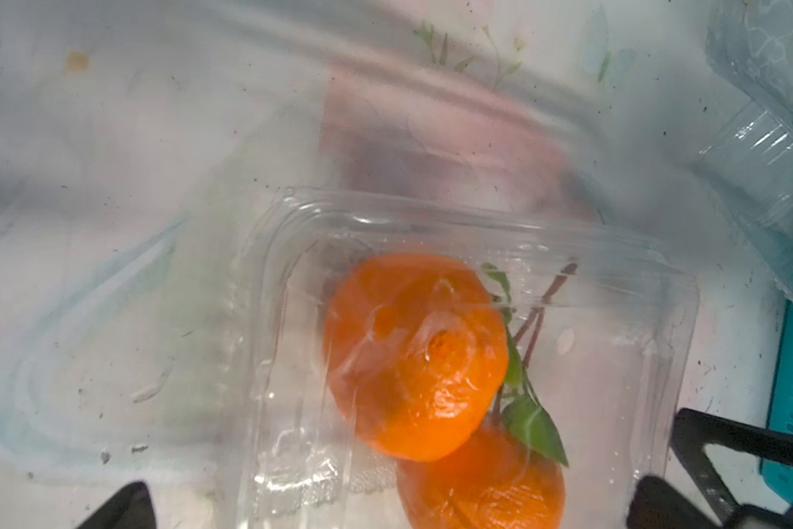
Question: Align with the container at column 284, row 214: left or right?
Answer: left

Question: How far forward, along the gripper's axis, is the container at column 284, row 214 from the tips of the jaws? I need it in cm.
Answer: 8.6

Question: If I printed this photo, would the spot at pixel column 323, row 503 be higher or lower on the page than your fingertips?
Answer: lower

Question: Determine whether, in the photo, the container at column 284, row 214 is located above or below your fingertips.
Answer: above

